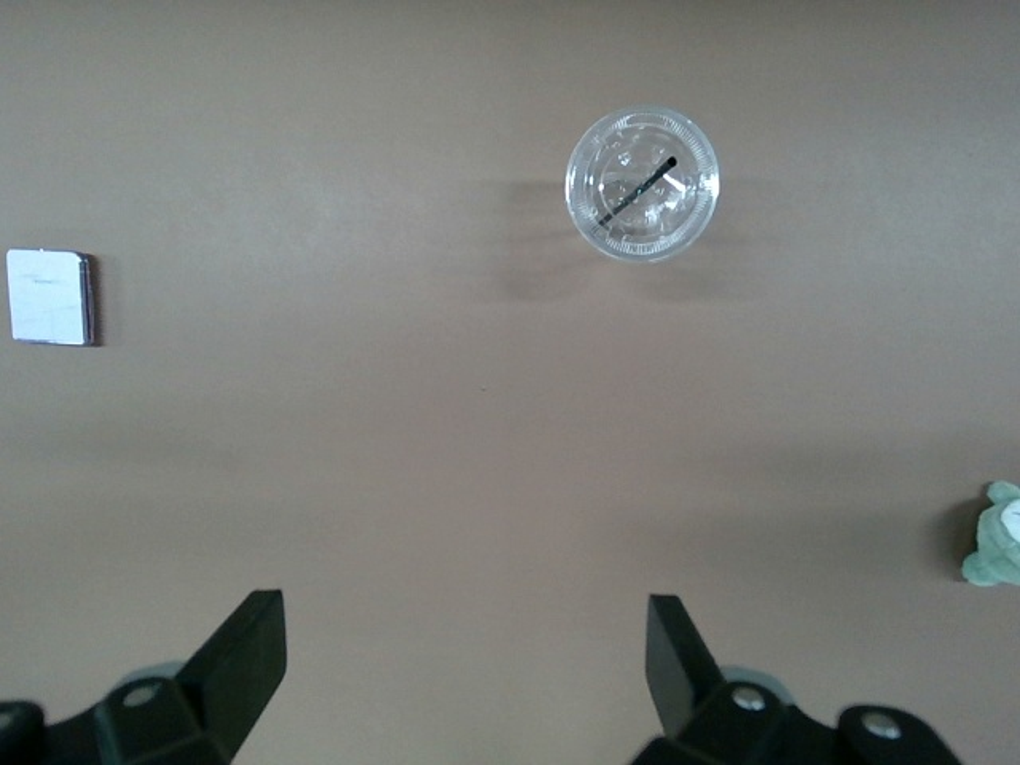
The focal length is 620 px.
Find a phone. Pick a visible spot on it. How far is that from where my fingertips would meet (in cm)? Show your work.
Where the fingertips would meet: at (473, 609), depth ~ 16.4 cm
Phone: at (50, 297), depth ~ 57.0 cm
Forward = object depth - fingertip depth = 57.0 - 16.4 = 40.6 cm
Right of the fingertips ~ -42.2 cm
Down from the fingertips ~ -14.2 cm
Total distance = sqrt(forward**2 + right**2 + down**2) = sqrt(40.6**2 + (-42.2)**2 + (-14.2)**2) = 60.3 cm
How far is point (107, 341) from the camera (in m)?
0.59
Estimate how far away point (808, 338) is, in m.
0.54
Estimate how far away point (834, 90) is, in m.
0.51
